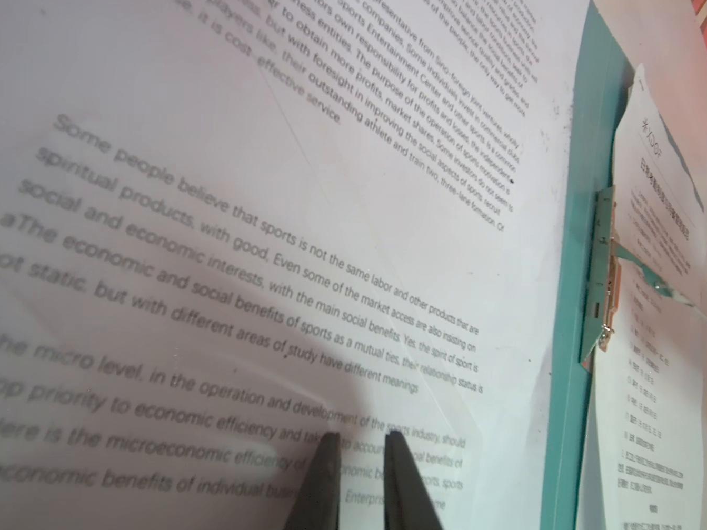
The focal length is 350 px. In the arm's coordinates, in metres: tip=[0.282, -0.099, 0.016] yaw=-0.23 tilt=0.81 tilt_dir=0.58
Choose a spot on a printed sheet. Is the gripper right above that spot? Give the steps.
Printed sheet: pixel (231, 218)
Spot straight below the gripper: (337, 449)
Error right in the picture ≈ -0.030 m
Error up in the picture ≈ 0.059 m
Picture right, in the arm's axes = (cos(yaw), sin(yaw)) = (cos(-0.23), sin(-0.23)) = (0.974, -0.228)
Picture up, in the arm's axes = (-sin(yaw), cos(yaw)) = (0.228, 0.974)
Move = error right × picture right + error up × picture up = -0.030 × (0.974, -0.228) + 0.059 × (0.228, 0.974) = (-0.016, 0.064) m
Goal = tip + move = (0.282, -0.099) + (-0.016, 0.064) = (0.266, -0.035) m
Distance to move = √((-0.016)² + 0.064²) = 0.066 m
Lined up (within 0.02 m)? 0.066 ≥ 0.02, so no
